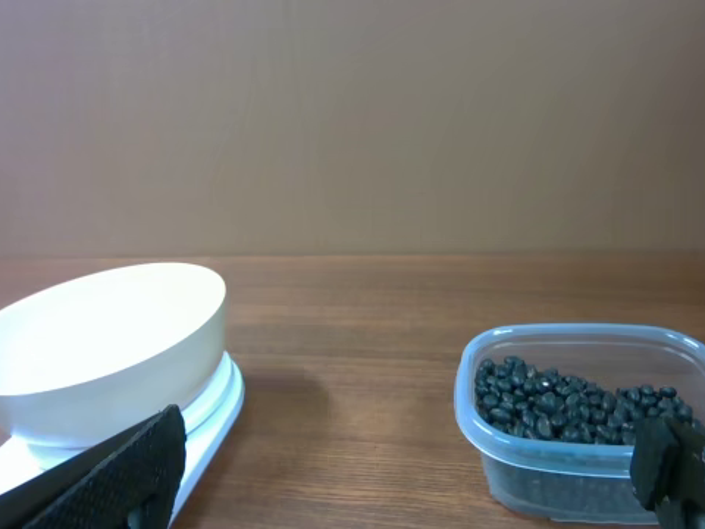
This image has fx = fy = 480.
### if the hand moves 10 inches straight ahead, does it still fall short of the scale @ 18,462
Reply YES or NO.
NO.

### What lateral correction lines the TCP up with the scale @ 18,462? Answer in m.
Left 0.267 metres.

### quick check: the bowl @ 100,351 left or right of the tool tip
Left.

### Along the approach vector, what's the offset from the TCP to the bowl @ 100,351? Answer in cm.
Approx. 23.2 centimetres.

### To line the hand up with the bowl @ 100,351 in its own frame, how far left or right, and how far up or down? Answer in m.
Left 0.248 metres, down 0.144 metres.

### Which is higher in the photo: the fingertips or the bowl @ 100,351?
The bowl @ 100,351.

